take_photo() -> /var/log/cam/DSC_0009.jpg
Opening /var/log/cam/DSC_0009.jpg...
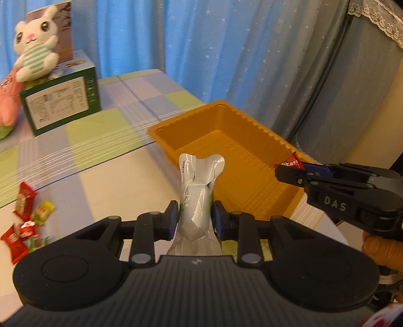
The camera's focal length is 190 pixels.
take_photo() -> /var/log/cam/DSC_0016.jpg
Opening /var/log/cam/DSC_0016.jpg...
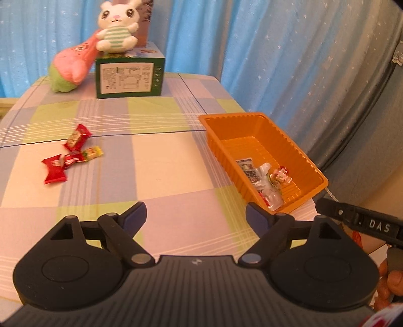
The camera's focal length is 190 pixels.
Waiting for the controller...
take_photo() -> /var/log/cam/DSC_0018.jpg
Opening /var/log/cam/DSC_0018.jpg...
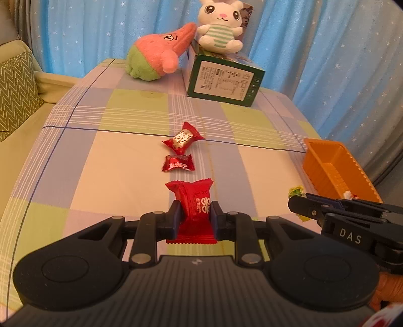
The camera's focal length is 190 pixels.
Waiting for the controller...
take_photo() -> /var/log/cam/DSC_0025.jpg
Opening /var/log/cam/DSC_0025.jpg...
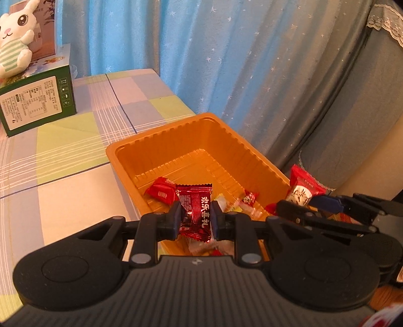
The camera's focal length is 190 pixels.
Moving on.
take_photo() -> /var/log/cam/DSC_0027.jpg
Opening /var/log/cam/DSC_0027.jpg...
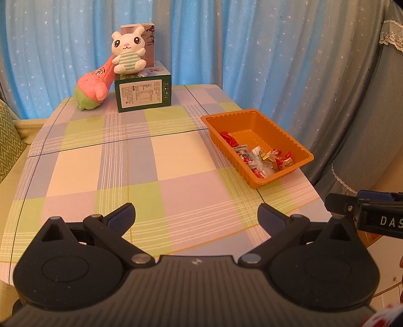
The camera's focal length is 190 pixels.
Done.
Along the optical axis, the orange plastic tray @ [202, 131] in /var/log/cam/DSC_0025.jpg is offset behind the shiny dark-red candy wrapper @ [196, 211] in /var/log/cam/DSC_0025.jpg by 21 cm.
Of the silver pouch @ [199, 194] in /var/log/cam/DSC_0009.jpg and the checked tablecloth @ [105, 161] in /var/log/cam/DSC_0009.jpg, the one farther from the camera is the checked tablecloth.
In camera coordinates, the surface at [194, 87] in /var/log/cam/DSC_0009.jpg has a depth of 88 cm.
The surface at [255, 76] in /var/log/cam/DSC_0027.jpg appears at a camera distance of 92 cm.
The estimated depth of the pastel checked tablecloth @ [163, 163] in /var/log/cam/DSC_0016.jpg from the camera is 38 cm.
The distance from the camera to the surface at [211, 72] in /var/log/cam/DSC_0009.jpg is 81 cm.
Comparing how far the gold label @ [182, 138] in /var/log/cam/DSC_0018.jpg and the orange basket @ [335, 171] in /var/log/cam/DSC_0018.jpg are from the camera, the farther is the orange basket.
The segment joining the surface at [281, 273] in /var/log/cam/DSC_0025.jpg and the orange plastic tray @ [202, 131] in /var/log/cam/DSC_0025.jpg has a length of 33 cm.
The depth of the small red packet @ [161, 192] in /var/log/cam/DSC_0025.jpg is 27 cm.
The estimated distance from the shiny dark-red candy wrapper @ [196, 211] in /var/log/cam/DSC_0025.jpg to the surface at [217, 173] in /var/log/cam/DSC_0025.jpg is 20 cm.
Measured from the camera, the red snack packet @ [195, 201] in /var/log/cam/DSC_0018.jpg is 15 cm away.
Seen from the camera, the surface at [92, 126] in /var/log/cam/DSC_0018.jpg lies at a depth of 34 cm.
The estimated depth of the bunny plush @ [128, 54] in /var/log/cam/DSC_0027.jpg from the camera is 55 cm.
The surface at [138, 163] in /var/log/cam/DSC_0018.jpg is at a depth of 31 cm.
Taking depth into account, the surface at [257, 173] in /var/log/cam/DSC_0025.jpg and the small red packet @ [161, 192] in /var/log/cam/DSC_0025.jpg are 16 cm apart.
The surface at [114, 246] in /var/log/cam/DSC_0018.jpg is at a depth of 7 cm.
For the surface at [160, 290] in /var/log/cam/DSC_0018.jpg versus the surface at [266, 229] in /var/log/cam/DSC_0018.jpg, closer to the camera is the surface at [160, 290] in /var/log/cam/DSC_0018.jpg.
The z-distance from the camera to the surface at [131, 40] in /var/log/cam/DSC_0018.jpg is 72 cm.
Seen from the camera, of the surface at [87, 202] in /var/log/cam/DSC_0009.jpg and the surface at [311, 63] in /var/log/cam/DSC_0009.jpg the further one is the surface at [311, 63] in /var/log/cam/DSC_0009.jpg.
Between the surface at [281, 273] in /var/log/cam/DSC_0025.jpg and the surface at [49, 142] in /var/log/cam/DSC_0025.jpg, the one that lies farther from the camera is the surface at [49, 142] in /var/log/cam/DSC_0025.jpg.
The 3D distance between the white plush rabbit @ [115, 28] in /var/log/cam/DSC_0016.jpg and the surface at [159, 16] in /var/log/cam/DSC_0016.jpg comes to 28 cm.
